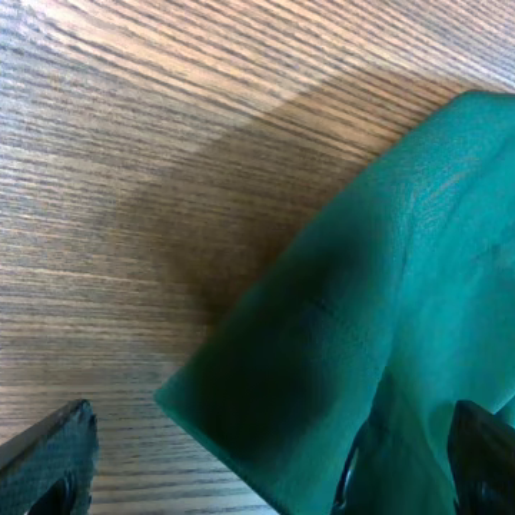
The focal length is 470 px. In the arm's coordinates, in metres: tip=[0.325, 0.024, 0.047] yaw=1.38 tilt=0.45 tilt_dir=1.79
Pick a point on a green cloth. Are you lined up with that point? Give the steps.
Green cloth: pixel (507, 278)
Spot straight below the gripper: (218, 346)
Gap right in the image ≈ 0.123 m
Gap up in the image ≈ 0.001 m
Image right, in the arm's axes = (cos(yaw), sin(yaw)) = (cos(1.38), sin(1.38)) = (0.190, 0.982)
Image up, in the arm's axes = (-sin(yaw), cos(yaw)) = (-0.982, 0.190)
Move = gap right × image right + gap up × image up = 0.123 × (0.190, 0.982) + 0.001 × (-0.982, 0.190) = (0.022, 0.121) m
Goal = tip + move = (0.325, 0.024) + (0.022, 0.121) = (0.347, 0.145) m
Distance to move = √(0.022² + 0.121²) = 0.123 m
Lined up (within 0.02 m)? 0.123 ≥ 0.02, so no
